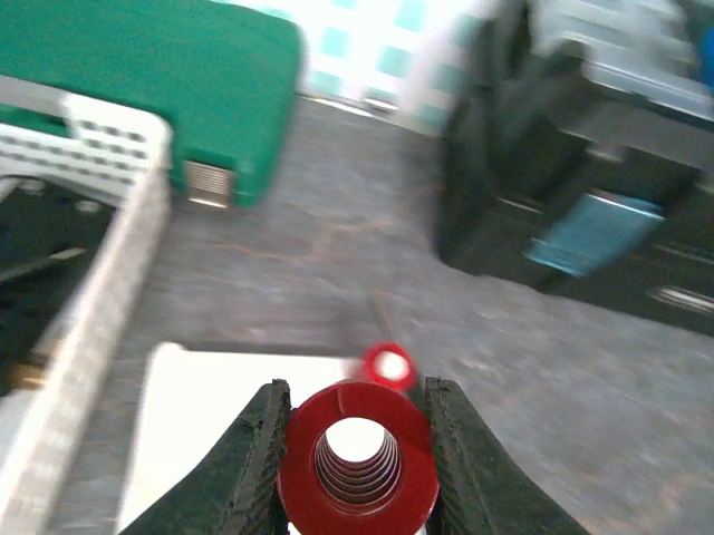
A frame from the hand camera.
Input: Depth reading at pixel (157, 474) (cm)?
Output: 25.2 cm
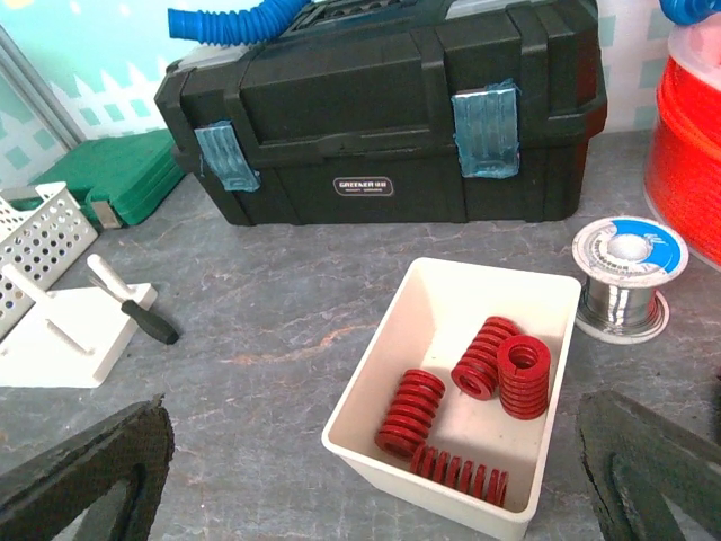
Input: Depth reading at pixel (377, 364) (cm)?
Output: 27.1 cm
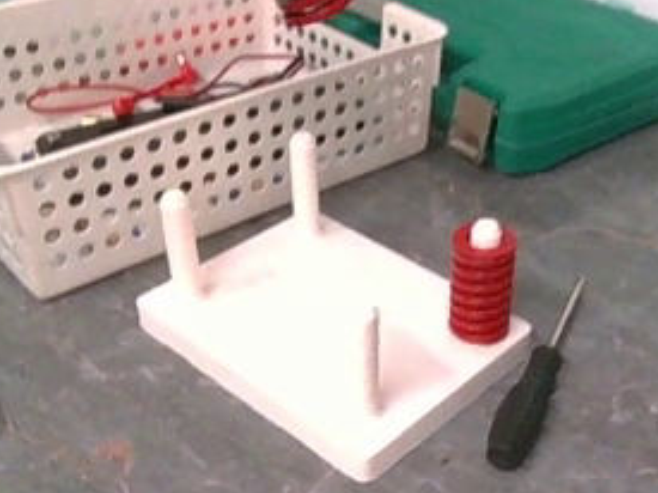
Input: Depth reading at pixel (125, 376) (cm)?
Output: 44.3 cm
